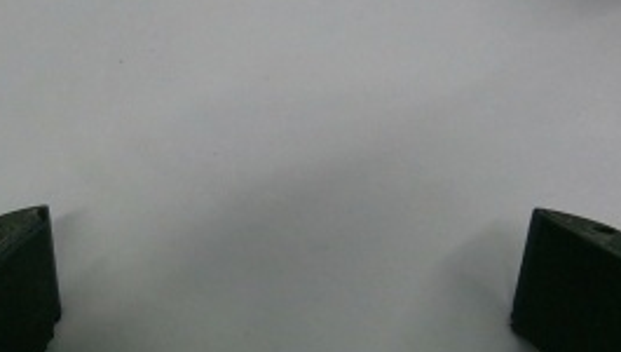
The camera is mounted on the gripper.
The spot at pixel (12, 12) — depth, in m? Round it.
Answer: 0.13 meters
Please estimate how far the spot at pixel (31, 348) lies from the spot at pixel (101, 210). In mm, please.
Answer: 38 millimeters
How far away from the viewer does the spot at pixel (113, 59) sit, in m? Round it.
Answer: 0.13 meters
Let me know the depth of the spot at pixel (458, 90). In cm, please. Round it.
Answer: 13 centimeters
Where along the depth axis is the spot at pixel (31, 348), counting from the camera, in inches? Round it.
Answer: 3 inches
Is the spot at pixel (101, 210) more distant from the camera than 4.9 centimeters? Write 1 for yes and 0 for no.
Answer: 1
